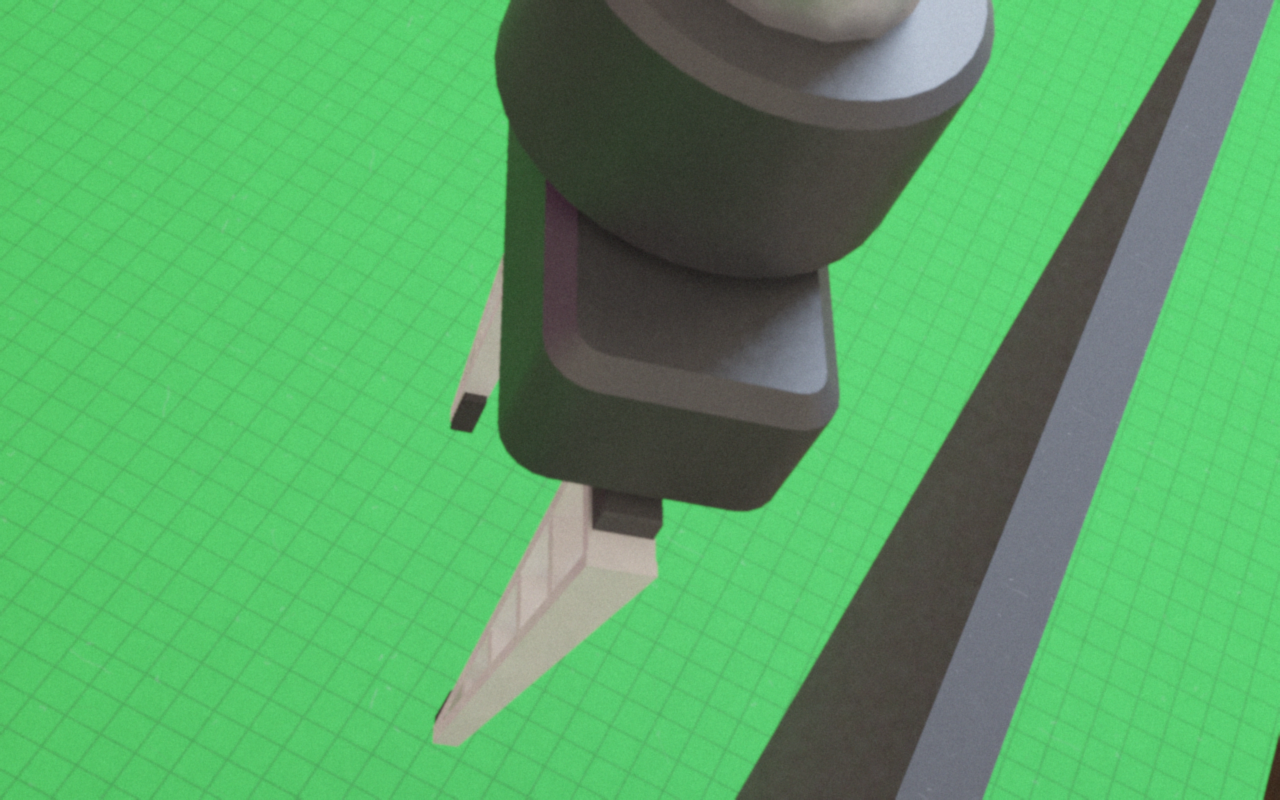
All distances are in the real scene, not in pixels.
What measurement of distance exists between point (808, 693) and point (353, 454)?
54.2cm

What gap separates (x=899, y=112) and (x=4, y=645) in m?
1.186

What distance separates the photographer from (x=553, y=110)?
0.296m

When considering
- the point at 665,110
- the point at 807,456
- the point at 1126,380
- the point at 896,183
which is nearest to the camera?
the point at 665,110

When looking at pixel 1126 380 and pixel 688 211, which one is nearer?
pixel 688 211

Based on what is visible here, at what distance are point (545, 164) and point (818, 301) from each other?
0.164ft

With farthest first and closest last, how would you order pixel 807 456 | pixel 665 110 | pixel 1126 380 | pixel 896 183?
pixel 807 456, pixel 1126 380, pixel 896 183, pixel 665 110

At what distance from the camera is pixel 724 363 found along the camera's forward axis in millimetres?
299

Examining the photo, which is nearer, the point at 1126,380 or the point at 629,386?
the point at 629,386

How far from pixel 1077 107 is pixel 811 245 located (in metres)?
1.759

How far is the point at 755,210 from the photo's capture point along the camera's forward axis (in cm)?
29.3

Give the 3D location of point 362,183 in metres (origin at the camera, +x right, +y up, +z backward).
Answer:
(-0.244, 0.191, -1.693)

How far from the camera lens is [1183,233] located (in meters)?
0.629

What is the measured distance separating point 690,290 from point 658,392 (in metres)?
0.020

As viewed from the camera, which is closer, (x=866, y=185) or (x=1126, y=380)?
(x=866, y=185)

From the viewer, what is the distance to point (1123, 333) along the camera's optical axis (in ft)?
1.949

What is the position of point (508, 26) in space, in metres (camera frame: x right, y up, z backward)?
(-0.021, 0.060, -0.308)

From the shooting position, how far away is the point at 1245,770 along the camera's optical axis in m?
1.521

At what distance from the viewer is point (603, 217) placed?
30.1cm

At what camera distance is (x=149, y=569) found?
1.409 meters

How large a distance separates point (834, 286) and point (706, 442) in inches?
57.38

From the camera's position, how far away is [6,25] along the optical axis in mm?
1713

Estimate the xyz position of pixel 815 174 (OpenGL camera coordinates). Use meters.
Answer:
(0.026, 0.034, -0.287)
